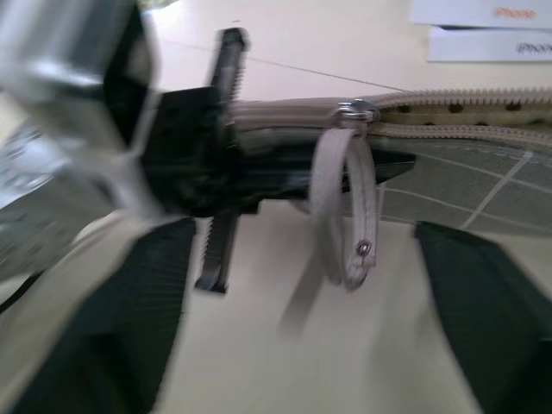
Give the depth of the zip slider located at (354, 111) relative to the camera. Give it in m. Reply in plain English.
Seen from the camera, the zip slider located at (354, 111) lies at a depth of 0.112 m.
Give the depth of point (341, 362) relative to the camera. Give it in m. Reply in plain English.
Seen from the camera, point (341, 362) lies at a depth of 0.158 m.
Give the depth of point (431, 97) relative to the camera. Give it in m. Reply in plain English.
Seen from the camera, point (431, 97) lies at a depth of 0.113 m.
